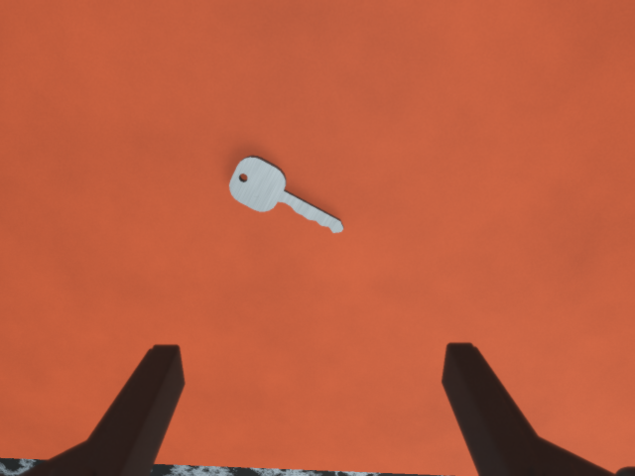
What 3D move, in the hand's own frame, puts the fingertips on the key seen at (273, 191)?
Left 1.8 cm / up 1.1 cm / forward 10.4 cm.
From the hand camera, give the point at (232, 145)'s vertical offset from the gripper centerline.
Up 3.1 cm.
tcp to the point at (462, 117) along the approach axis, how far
9.8 cm.
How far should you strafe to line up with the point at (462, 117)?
Right 6.1 cm.
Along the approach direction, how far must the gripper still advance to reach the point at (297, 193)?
10.6 cm.
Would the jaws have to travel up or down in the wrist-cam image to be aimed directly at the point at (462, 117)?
Up.
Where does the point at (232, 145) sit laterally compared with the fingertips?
Left 3.5 cm.
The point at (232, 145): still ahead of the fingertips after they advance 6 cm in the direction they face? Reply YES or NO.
YES.
